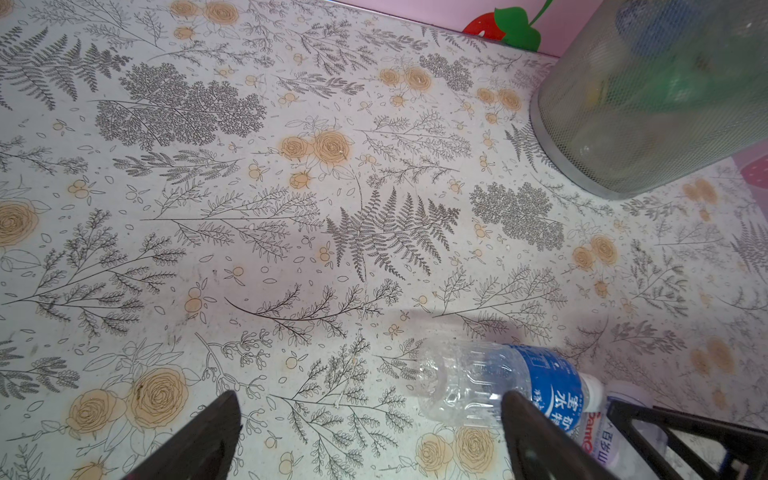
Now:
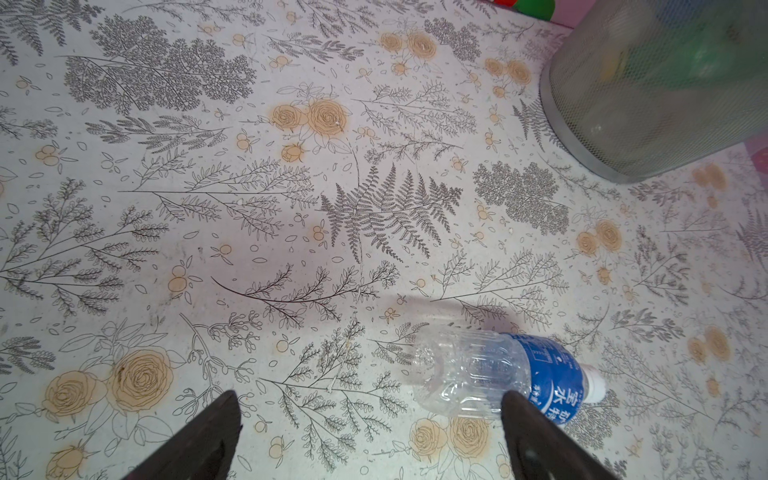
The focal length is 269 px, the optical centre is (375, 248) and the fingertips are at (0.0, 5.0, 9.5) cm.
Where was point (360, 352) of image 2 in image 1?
[365, 367]
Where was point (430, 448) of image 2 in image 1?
[436, 463]
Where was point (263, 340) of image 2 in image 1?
[273, 357]
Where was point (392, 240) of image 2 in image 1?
[394, 259]
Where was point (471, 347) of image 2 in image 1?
[471, 354]
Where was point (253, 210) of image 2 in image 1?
[263, 234]
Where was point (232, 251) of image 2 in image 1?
[244, 273]
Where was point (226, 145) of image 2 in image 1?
[239, 175]
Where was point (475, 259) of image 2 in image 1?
[474, 275]
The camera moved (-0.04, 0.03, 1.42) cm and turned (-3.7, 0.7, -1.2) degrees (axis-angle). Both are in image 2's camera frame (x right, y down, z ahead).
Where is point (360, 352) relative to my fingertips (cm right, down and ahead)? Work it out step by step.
In image 1: (365, 367)
Lens distortion: small
With the camera's turn undone = (365, 367) rotated by (3.7, -0.7, 1.2) degrees = (360, 347)
Parallax in y = 347 − 352 = -5 px, too small to triangulate
Estimated depth ≈ 22.9 cm
Right of the camera ≈ -1.3 cm
Down from the camera ≈ 8.2 cm
Offset = (right, down, depth) − fingertips = (-1.3, 8.2, 22.9) − (0.0, 5.0, 9.5) = (-1.3, 3.2, 13.4) cm
Would closing now pinch that exact spot? no
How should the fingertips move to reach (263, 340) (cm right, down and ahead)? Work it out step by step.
In image 1: (273, 357)
Lens distortion: small
With the camera's turn undone = (273, 357) rotated by (3.7, -0.7, 1.2) degrees = (270, 336)
Parallax in x = 270 − 263 = 7 px, too small to triangulate
Estimated depth ≈ 21.5 cm
Right of the camera ≈ -8.9 cm
Down from the camera ≈ 6.8 cm
Offset = (right, down, depth) − fingertips = (-8.9, 6.8, 21.5) − (0.0, 5.0, 9.5) = (-8.9, 1.8, 12.0) cm
Would closing now pinch that exact spot? no
